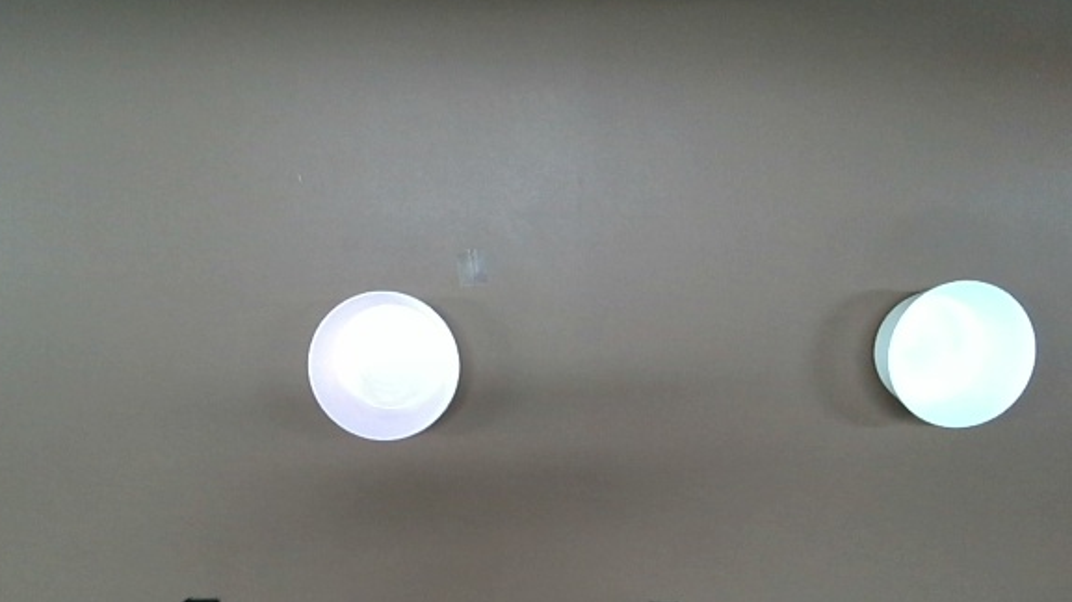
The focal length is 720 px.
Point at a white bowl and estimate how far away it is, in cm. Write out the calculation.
Location: (957, 355)
Edges: (883, 384), (1032, 327)
Size in the image = √((1032 − 883)² + (384 − 327)²) = 160 px
True size ≈ 12.1 cm
Distance from the camera = focal length × true size / size in the image = 720 × 12.1 / 160 = 54.5 cm
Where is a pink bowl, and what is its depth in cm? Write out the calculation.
Location: (383, 366)
Edges: (307, 366), (459, 366)
Size in the image = 459 − 307 = 152 px
True size ≈ 12.4 cm
Distance from the camera = focal length × true size / size in the image = 720 × 12.4 / 152 = 58.7 cm
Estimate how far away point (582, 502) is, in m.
0.621
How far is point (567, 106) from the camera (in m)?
0.589
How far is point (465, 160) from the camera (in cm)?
59.3
